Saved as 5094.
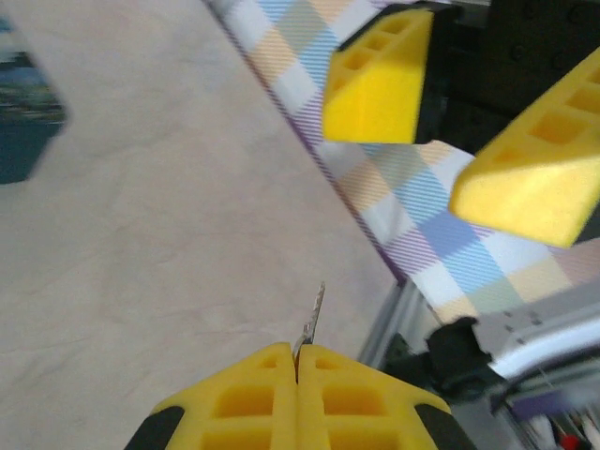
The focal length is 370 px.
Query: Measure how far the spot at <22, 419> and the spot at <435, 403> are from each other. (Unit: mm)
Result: About 257 mm.
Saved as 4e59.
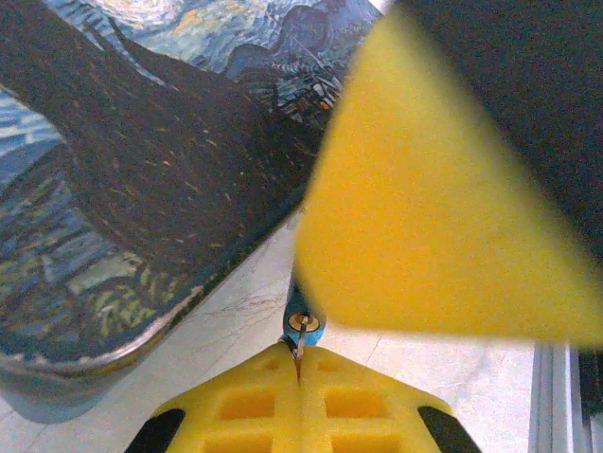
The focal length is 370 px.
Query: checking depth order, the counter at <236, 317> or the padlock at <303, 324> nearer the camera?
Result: The padlock.
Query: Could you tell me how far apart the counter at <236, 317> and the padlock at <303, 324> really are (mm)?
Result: About 50 mm.
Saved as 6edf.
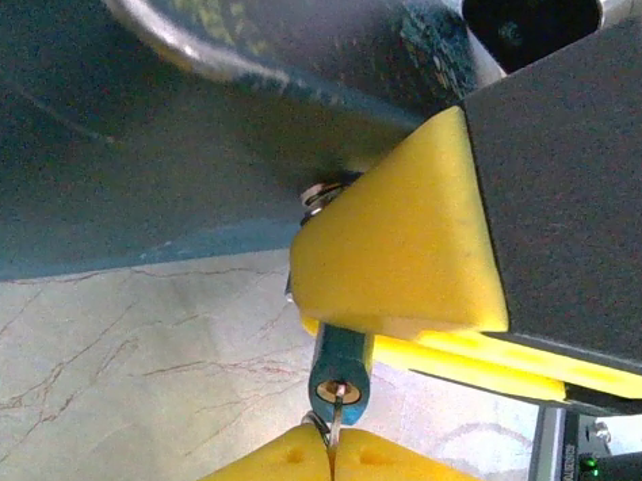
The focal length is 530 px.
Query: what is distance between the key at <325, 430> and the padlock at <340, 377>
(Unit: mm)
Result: About 10 mm.
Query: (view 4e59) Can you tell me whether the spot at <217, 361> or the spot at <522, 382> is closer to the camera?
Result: The spot at <217, 361>.
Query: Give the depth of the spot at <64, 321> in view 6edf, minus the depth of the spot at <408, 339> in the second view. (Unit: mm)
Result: -67 mm.
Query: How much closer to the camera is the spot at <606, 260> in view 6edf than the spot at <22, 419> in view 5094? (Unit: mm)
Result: 147 mm.
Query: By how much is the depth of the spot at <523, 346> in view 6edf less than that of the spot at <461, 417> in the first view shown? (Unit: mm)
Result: 556 mm.
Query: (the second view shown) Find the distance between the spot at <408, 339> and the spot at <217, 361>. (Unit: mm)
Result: About 92 mm.
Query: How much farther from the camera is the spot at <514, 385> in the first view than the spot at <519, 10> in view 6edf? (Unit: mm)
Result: 615 mm.
